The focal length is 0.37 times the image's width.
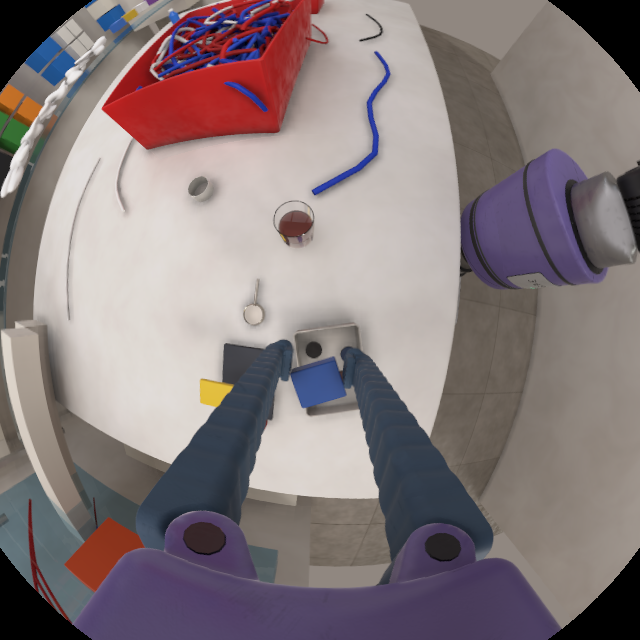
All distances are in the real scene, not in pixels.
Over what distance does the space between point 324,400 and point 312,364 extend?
0.159 ft

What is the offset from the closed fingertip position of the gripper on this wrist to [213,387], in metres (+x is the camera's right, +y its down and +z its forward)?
(-0.191, 0.068, 0.091)

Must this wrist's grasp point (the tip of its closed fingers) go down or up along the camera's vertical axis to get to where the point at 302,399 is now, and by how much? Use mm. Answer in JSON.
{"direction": "down", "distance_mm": 45}

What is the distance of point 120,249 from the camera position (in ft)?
1.557

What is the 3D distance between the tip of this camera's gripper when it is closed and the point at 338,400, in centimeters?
23.6

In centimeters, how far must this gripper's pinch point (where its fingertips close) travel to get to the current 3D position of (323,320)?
19.9

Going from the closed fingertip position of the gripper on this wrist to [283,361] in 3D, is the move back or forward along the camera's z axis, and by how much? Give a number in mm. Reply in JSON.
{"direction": "back", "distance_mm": 35}

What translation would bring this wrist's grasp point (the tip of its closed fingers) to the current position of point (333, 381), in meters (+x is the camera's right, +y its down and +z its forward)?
(0.019, 0.021, -0.013)

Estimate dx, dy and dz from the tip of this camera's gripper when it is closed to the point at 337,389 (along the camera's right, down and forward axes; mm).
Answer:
(24, 31, -12)

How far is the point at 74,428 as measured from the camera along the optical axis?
1113mm

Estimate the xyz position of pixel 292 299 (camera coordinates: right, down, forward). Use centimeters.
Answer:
(-5.7, -4.2, 48.7)

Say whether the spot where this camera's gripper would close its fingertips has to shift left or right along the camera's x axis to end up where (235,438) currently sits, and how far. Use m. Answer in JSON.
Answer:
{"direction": "left", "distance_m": 0.030}

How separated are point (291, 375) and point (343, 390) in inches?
2.66

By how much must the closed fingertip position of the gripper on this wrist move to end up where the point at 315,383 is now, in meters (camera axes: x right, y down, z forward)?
(-0.003, 0.023, -0.013)

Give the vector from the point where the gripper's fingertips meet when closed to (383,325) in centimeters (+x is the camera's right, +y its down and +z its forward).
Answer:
(13.8, -4.3, 19.3)

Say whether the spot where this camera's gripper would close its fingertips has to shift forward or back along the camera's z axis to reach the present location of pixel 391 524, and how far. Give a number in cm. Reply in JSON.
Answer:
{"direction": "back", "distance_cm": 23.7}

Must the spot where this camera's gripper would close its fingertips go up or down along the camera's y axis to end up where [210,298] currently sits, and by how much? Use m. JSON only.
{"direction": "up", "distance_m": 0.103}

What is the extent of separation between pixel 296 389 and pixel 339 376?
56mm

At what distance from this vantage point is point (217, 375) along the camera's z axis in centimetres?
49.4

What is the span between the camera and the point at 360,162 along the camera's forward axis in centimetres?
45.6
